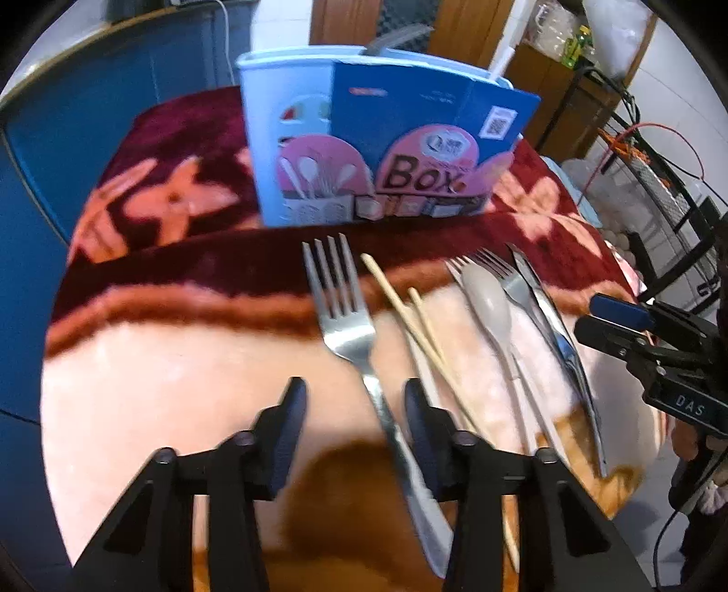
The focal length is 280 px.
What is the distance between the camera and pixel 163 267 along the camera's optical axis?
0.486 ft

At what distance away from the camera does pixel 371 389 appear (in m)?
0.14

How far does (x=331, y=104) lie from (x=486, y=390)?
16.7 cm

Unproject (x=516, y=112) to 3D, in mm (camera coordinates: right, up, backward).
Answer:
(92, 115, -112)

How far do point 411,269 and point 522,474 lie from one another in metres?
0.13

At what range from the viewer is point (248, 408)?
0.12m

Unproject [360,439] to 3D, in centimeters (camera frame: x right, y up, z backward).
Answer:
(0.1, -6.1, -12.5)

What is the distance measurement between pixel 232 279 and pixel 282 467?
112 millimetres

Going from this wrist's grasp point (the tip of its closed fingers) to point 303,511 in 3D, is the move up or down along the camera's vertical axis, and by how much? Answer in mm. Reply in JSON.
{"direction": "down", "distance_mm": 58}

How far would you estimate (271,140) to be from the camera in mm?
125

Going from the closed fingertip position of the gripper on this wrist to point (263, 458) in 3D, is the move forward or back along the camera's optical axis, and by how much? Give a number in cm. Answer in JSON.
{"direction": "back", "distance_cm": 5.9}

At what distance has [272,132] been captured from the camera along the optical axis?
4.76 inches

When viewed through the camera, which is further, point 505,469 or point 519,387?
point 519,387

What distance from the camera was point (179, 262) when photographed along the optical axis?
0.496 feet

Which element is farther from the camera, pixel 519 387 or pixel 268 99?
pixel 519 387

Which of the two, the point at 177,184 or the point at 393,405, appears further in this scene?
the point at 177,184

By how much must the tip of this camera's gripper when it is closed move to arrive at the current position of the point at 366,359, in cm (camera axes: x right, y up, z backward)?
(0.5, 1.1, -0.9)

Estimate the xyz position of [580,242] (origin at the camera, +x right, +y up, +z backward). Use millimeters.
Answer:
(241, 75, -227)

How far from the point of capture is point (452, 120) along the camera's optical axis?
11.5cm

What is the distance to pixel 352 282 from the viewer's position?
15.3cm

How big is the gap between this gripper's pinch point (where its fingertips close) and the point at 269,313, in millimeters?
59

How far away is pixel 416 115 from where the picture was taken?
0.363 ft

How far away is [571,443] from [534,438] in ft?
0.14

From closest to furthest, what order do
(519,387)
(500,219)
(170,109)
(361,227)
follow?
(519,387) → (361,227) → (500,219) → (170,109)

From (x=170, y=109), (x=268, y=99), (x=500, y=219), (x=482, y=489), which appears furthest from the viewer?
(x=170, y=109)

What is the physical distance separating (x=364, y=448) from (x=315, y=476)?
2.7 cm

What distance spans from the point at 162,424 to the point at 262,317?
8.2 cm
